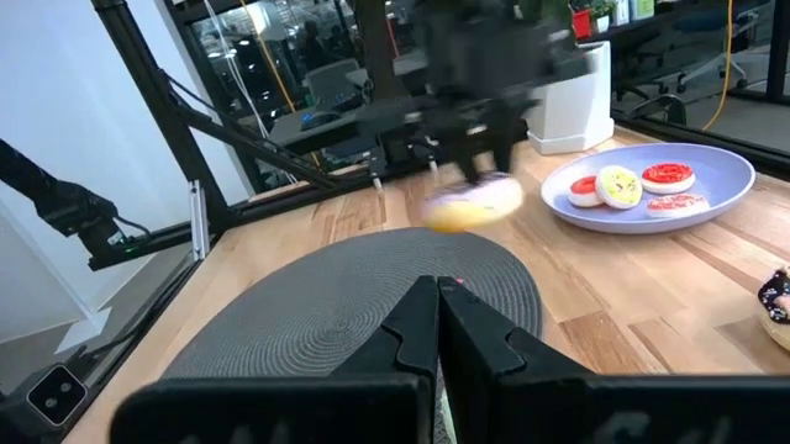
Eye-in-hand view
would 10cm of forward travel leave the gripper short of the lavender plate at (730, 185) yes
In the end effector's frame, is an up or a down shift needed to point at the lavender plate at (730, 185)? down
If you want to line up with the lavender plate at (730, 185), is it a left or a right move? right
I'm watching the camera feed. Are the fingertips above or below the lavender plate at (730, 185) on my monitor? below
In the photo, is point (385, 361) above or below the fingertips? below
